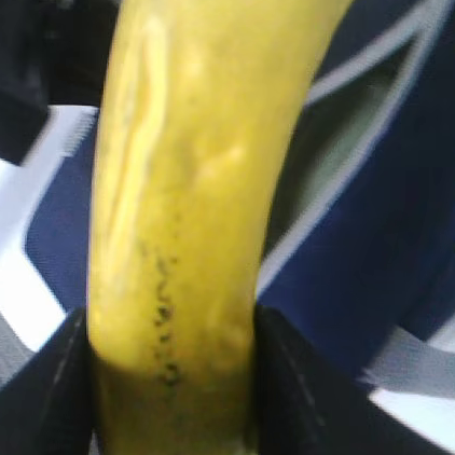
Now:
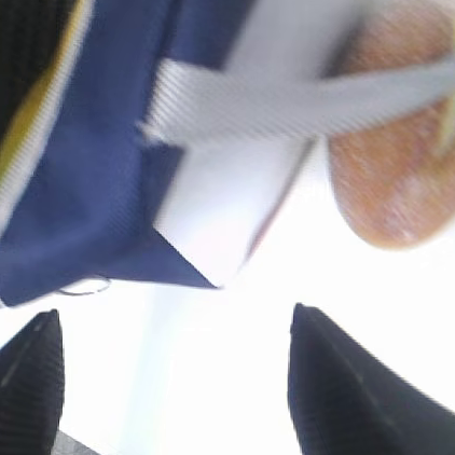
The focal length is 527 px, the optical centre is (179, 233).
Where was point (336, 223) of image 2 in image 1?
out of view
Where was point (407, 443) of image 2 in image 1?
on the gripper
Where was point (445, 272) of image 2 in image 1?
out of view
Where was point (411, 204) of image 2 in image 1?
out of view
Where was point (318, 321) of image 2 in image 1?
on the gripper
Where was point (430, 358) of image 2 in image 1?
out of view
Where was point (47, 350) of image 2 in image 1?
on the gripper
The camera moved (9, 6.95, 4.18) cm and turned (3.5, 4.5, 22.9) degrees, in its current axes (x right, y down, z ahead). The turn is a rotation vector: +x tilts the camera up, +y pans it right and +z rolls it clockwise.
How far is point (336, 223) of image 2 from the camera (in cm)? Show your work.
Match in image 1: out of view, so can't triangulate
Depth by eye ≈ 26.6 cm
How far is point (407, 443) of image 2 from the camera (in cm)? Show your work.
Match in image 1: it moves with the camera, so can't triangulate
Depth by eye ≈ 6.9 cm
